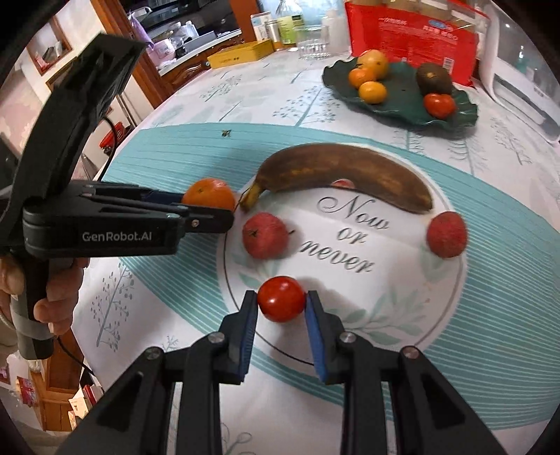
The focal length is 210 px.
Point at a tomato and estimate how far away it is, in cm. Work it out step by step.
Location: (280, 297)
Edges: (262, 312), (300, 285)
Size in pixels = √((300 - 262)² + (312 - 285)²) = 47 px
True size ≈ 2.6 cm
Distance = focal length × true size / size in pixels = 210 × 2.6 / 47 = 11.6 cm
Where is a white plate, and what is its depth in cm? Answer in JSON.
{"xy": [354, 248], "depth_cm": 14.6}
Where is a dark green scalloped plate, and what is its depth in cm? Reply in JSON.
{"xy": [403, 103], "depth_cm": 20.7}
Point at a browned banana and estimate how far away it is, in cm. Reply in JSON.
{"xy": [306, 166], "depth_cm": 15.5}
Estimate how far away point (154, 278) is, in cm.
17.4
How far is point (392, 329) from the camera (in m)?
0.116
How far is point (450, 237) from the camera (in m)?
0.108
